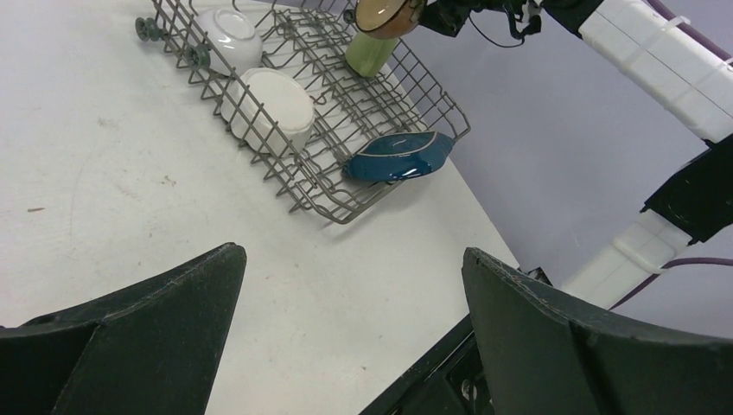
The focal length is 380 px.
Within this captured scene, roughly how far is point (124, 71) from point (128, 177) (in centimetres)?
16.2

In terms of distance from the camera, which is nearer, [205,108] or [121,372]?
[121,372]

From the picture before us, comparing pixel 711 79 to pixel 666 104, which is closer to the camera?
pixel 711 79

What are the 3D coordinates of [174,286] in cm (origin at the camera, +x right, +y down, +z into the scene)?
(-4.9, 1.9, 9.7)

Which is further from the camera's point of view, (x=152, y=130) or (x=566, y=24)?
(x=152, y=130)

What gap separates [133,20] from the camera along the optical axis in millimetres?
526

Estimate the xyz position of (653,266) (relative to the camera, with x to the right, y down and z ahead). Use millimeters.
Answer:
(309, 58, 394)

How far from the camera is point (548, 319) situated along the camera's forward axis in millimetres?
78

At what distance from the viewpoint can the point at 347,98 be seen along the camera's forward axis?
0.72 m

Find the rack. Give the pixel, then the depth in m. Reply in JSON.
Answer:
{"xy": [333, 212], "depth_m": 0.519}

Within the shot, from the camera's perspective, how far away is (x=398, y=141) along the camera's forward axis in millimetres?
626

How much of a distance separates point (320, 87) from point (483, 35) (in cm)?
36.5

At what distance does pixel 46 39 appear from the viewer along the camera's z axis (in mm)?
441

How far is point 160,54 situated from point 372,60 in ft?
1.24

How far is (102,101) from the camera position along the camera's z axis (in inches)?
17.53

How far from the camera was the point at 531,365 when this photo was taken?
0.09 meters

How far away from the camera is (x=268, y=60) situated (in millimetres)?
644

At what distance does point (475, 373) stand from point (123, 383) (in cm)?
57.6
